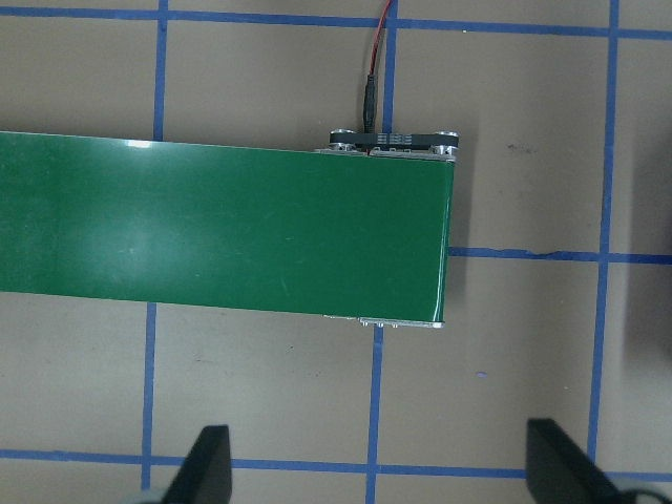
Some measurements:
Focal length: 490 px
**Where along the depth axis is pixel 636,458, counting from the camera, in centimeters? Use a full sentence.**
The distance from the camera to pixel 636,458 is 53.1 centimetres.

**Guess how far pixel 547,299 is from the lens. In centimeters, please. Use a full sentence.**
The distance between the lens and pixel 547,299 is 52.3 centimetres.

**So how far away from us is pixel 398,79 in this picture, in centimeters? Use a full sentence.**
The distance between the lens and pixel 398,79 is 51.2 centimetres.

